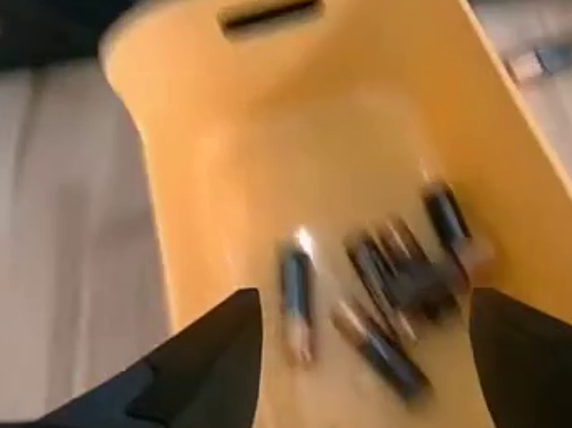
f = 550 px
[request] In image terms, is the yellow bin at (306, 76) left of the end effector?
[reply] Yes.
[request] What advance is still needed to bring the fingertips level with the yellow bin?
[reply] About 18.3 cm.
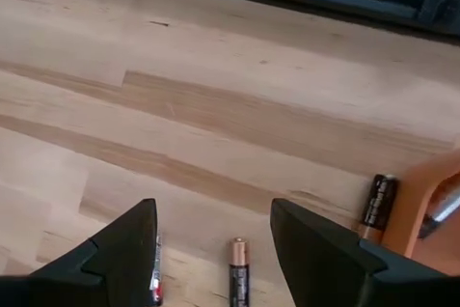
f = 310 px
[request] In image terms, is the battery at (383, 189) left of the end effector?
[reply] No.
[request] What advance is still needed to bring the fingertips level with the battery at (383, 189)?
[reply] About 8.1 cm.
